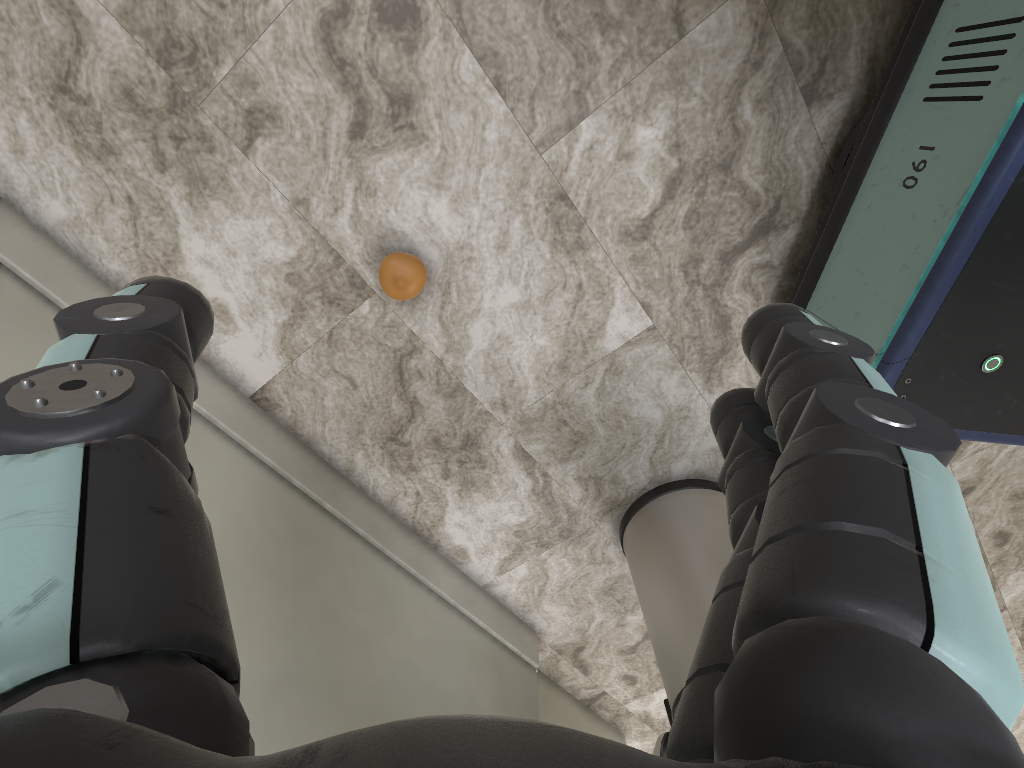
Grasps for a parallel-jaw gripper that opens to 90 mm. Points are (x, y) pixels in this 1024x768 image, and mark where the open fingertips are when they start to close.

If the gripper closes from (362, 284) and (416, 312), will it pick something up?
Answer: No

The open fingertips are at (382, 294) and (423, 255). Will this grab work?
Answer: Yes

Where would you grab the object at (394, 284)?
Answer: [[375, 259], [429, 290]]

